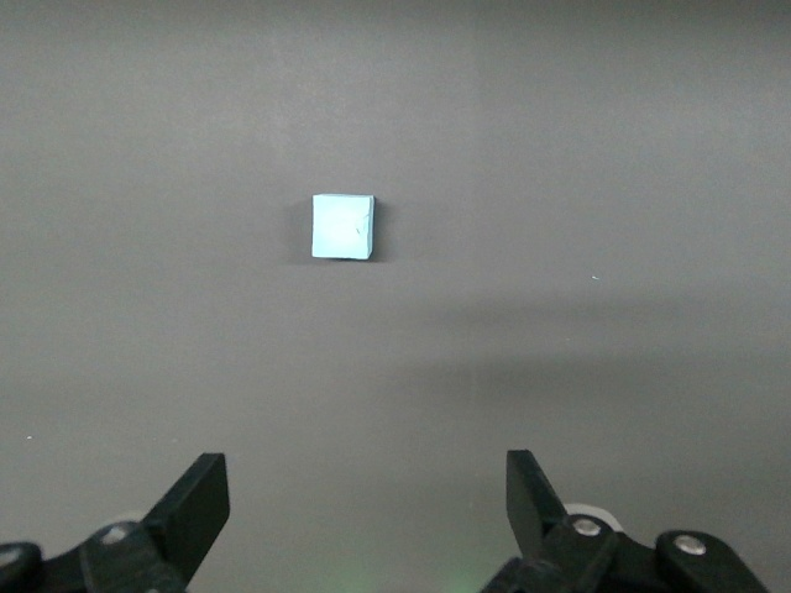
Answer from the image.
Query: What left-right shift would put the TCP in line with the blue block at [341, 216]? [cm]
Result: left: 4.8
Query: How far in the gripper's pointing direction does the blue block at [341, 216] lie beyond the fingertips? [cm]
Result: 32.9
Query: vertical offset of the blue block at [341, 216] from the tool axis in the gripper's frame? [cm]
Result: up: 11.9
